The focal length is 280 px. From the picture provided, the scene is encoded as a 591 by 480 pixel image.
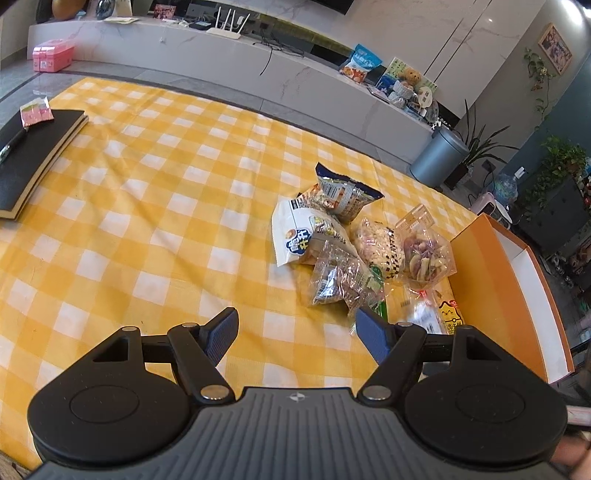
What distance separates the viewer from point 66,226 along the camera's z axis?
20.4cm

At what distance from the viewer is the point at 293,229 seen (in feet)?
0.901

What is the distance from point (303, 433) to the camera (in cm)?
4.7

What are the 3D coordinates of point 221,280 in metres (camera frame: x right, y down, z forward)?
(-0.072, 0.032, 0.251)

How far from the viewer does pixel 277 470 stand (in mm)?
37

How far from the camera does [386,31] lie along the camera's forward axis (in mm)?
1275

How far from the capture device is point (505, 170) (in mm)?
1963

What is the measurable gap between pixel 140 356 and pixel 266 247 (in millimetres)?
231

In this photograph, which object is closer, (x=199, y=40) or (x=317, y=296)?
(x=317, y=296)

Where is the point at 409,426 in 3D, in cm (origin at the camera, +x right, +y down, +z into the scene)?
(2.4, 3.9, 4.6)

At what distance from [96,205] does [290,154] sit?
0.303m

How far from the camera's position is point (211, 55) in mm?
1225

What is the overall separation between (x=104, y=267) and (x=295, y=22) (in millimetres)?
1771

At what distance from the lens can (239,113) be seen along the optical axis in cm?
45.5

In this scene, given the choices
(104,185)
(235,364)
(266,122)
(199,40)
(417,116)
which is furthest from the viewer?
(417,116)

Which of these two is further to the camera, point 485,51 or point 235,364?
point 485,51

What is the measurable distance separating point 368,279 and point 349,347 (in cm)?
7.3

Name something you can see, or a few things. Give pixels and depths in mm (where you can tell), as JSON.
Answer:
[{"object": "long white shelf", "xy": [222, 52], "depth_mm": 1219}, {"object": "pen", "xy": [11, 145]}, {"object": "grey bin", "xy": [440, 155], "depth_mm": 1521}, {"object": "yellow checked cloth", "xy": [148, 207], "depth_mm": 262}]
